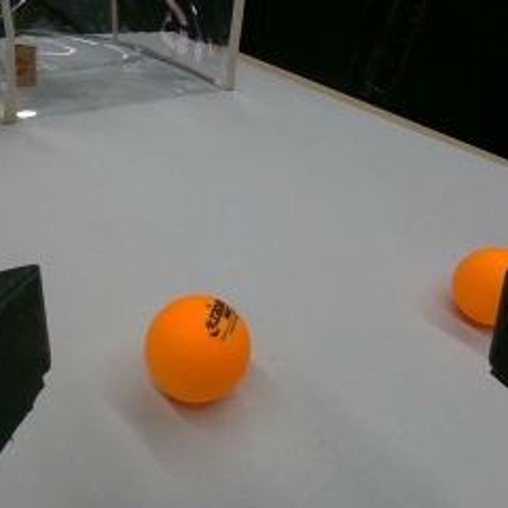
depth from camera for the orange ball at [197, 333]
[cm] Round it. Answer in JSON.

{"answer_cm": 16}

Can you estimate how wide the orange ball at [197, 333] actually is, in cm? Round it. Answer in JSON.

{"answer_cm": 4}

